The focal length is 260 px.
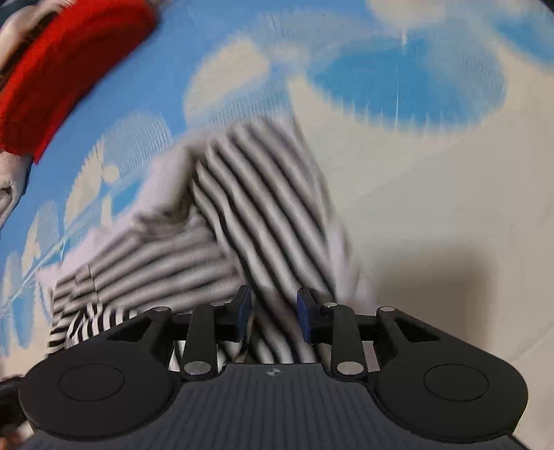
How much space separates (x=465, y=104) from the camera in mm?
183

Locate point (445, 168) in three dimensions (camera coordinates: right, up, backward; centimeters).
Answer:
(14.3, 5.6, -18.0)

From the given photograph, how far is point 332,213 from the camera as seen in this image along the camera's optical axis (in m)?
0.200

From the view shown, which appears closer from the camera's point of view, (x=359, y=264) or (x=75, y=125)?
(x=359, y=264)

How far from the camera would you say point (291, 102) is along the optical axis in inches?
9.91

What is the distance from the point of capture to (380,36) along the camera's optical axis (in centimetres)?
23.6

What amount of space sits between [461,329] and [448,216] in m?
0.088

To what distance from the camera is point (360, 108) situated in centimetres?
22.1

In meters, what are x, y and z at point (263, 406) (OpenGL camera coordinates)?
(-0.002, -0.036, -0.045)

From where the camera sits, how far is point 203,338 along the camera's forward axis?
0.237ft

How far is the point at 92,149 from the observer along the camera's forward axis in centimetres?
39.6

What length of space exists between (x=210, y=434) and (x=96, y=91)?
2.569ft

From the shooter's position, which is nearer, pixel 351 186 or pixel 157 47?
pixel 351 186

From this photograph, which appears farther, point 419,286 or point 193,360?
point 419,286

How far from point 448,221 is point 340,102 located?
0.153 metres

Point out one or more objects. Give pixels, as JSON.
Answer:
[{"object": "crumpled black-and-white striped cloth garment", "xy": [256, 211]}]

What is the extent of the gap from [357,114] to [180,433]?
0.258m

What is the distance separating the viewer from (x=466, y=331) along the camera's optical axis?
0.145 metres
